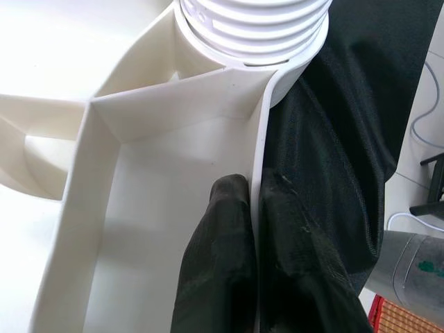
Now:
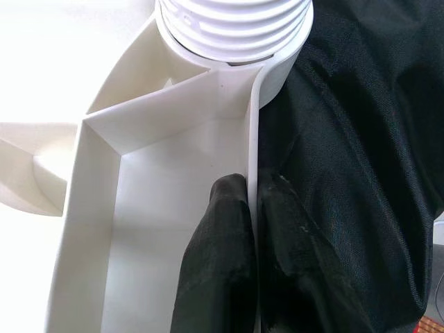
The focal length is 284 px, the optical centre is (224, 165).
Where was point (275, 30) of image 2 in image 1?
moved
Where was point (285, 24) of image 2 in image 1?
moved
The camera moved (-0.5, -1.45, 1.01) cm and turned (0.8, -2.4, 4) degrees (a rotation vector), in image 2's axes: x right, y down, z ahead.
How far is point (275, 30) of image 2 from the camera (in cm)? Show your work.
In image 1: it moved, so can't triangulate
Estimated depth: about 8.3 cm
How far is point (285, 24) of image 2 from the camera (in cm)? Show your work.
In image 1: it moved, so can't triangulate
Estimated depth: about 8.1 cm
